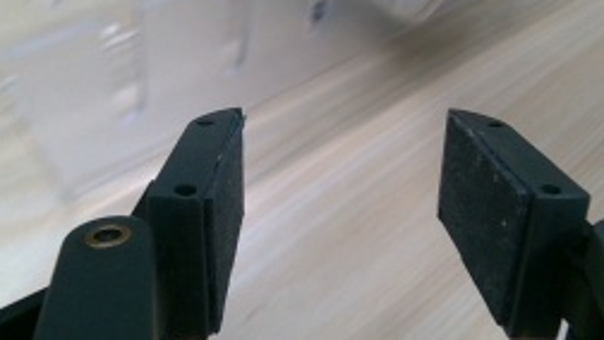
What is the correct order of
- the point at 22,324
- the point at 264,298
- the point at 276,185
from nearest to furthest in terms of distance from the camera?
1. the point at 22,324
2. the point at 264,298
3. the point at 276,185

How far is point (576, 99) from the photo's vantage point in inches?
9.48

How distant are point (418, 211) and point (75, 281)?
0.15 meters

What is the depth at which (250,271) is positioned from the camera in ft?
0.58

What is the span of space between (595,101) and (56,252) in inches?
9.37

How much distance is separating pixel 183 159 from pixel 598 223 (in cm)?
6.6

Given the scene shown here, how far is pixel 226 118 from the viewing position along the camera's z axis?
0.354 feet

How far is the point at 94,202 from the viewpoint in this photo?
0.19 m

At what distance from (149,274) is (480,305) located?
0.458 feet

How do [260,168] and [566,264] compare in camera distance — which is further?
[260,168]

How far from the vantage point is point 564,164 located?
218 millimetres

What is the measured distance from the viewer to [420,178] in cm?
20.5

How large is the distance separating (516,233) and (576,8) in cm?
25.8

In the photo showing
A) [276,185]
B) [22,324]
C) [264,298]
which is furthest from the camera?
[276,185]

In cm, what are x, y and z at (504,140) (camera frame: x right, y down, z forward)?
(3.7, -0.6, 9.5)

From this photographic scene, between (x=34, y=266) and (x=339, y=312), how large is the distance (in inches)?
3.95

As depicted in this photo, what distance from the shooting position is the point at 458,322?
0.17m

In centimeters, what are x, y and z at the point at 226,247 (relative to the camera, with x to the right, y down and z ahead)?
(-1.3, 1.3, 9.1)

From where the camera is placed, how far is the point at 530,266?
0.262 ft

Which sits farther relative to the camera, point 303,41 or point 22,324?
point 303,41

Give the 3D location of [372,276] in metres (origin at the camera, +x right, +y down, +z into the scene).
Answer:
(0.024, 0.036, 0.179)

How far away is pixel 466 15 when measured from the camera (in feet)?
0.88

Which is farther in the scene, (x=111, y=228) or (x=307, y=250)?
(x=307, y=250)
